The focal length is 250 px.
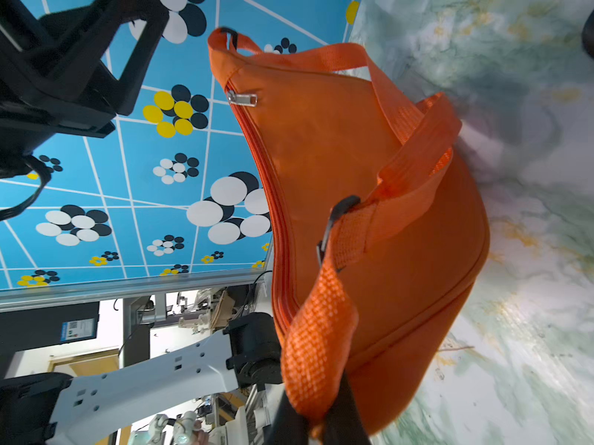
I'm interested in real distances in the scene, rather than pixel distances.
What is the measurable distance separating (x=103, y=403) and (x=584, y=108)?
1.669ft

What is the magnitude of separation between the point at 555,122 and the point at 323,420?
0.653 feet

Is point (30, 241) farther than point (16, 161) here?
Yes

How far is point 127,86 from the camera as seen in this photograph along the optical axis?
0.622 ft

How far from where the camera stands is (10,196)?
1.509 ft

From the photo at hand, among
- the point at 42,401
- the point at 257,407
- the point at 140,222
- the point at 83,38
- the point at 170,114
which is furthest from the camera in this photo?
the point at 257,407

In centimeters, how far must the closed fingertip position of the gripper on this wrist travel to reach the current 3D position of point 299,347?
3.3

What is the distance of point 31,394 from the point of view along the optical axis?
1.002 ft

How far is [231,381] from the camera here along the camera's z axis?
35.7 cm

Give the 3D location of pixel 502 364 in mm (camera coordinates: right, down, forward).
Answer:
(146, 94, 172)

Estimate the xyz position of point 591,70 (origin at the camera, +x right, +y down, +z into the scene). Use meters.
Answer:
(0.163, -0.079, 0.129)

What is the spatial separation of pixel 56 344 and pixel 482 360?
1010 mm

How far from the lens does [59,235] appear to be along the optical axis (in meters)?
0.537

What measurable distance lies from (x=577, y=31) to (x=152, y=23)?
0.890 ft

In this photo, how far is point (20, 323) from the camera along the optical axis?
700 mm

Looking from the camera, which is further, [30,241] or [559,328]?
[30,241]

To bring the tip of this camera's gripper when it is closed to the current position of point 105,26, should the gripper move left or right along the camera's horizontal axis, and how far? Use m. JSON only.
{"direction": "left", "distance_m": 0.115}

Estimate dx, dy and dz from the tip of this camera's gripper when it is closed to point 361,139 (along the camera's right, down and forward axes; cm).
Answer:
(4.5, -10.8, 8.9)

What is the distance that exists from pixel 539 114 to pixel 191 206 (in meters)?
0.570

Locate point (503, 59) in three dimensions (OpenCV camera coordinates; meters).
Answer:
(0.145, -0.107, 0.168)

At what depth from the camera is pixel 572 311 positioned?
139 millimetres

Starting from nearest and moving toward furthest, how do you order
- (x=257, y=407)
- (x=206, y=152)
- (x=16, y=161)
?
(x=16, y=161) → (x=206, y=152) → (x=257, y=407)

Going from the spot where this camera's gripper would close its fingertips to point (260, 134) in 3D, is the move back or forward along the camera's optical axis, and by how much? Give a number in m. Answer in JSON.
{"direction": "forward", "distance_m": 0.074}

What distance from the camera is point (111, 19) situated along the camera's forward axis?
0.147 metres

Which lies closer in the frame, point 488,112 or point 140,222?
point 488,112

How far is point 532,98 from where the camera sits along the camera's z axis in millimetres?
153
